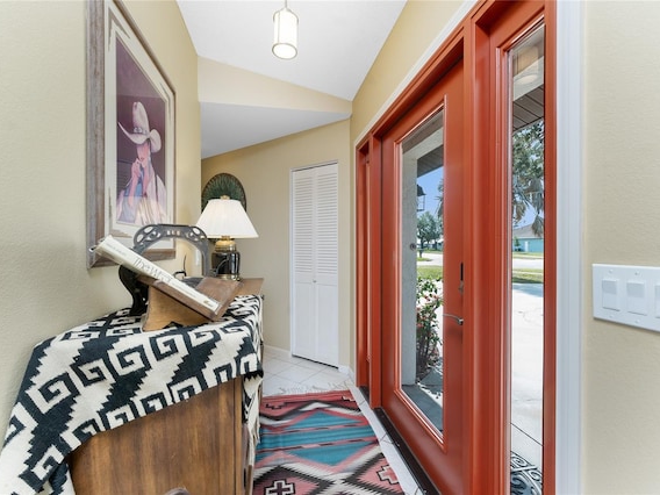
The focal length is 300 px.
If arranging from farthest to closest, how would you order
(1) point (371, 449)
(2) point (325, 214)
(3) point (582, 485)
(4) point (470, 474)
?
(2) point (325, 214) → (1) point (371, 449) → (4) point (470, 474) → (3) point (582, 485)

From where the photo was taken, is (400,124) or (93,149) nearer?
(93,149)

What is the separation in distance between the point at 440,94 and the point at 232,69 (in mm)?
1797

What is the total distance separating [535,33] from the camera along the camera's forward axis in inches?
37.6

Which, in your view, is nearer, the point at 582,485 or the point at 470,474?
the point at 582,485

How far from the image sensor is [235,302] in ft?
3.56

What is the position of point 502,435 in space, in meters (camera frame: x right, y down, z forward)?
(0.61, 0.67, 1.07)

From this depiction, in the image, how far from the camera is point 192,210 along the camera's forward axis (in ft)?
6.95

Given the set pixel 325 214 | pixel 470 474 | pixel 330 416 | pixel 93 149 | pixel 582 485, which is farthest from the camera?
pixel 325 214

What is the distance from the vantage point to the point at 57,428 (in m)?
0.63

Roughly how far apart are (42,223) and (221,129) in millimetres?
2473

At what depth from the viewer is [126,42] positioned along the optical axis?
1116 millimetres

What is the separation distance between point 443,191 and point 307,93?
173 cm

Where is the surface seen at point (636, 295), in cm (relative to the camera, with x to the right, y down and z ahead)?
(61, 10, 60)

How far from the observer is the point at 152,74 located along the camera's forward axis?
1.38 metres

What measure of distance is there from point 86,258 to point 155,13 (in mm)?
1296

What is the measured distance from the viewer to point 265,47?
7.00 ft

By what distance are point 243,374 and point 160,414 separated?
21 centimetres

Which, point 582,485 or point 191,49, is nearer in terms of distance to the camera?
point 582,485

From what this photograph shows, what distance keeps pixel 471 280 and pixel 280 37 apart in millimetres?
1298

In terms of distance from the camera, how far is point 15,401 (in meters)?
0.64

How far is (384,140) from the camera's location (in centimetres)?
218

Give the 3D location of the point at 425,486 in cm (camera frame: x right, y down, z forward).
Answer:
(48, 119, 149)
